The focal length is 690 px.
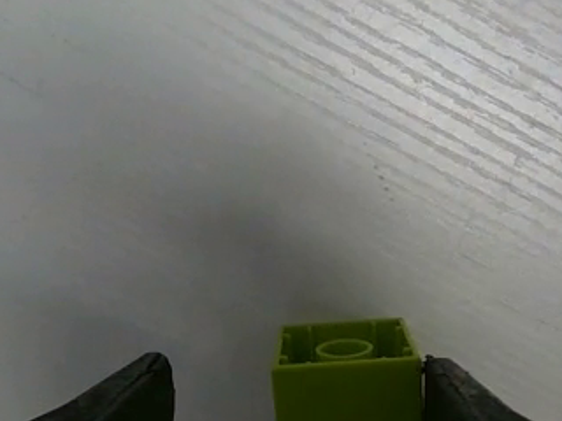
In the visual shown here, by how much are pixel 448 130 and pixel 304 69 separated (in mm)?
37

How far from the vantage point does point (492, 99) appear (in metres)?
0.164

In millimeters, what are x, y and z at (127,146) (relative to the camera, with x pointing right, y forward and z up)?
(-36, 170, 15)

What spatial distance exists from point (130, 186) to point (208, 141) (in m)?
0.022

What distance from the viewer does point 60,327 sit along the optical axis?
176 mm

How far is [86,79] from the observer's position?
6.65 inches

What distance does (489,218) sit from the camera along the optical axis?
0.549ft

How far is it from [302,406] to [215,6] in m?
0.093

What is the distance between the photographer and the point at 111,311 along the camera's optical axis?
6.88 inches

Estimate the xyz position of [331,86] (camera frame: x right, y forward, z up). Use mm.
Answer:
(12, 166, 29)

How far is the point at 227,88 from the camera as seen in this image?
16.7 centimetres

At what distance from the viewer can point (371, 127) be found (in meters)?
0.166

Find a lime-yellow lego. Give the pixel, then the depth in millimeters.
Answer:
(343, 386), 141 millimeters

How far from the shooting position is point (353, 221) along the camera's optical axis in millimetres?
169

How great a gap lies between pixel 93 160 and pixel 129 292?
33 mm
